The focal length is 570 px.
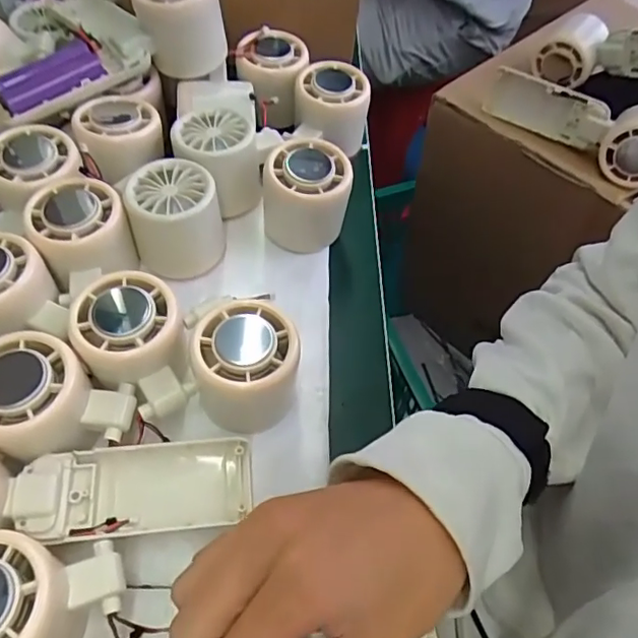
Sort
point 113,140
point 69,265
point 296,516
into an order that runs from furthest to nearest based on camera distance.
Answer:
point 113,140
point 69,265
point 296,516

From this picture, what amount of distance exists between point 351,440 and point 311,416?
33 mm

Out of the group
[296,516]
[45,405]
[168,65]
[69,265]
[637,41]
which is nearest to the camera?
[296,516]

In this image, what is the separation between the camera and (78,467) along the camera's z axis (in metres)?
0.28

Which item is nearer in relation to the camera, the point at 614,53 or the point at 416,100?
the point at 614,53

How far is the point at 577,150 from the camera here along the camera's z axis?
0.52m

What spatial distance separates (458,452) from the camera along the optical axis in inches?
10.03

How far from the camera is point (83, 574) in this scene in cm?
24.9

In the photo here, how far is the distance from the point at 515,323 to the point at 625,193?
205 mm

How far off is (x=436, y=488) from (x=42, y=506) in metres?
0.18

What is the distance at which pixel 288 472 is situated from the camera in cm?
31.6

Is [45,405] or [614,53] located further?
[614,53]

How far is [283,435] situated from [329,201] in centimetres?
14.7

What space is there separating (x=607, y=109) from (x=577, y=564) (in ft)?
1.21

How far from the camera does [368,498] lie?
0.775ft

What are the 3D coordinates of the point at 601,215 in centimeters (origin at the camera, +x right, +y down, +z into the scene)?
(24.5, -8.9, 49.7)

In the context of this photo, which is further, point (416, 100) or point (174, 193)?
point (416, 100)

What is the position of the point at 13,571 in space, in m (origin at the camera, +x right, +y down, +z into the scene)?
(-0.121, 0.100, 0.229)

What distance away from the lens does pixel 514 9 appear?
0.88 metres

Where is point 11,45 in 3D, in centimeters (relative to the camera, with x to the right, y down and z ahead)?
(-22.4, -20.0, 42.0)

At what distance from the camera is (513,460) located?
262mm

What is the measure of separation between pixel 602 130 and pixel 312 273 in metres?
0.30

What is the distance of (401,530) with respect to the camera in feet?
0.74
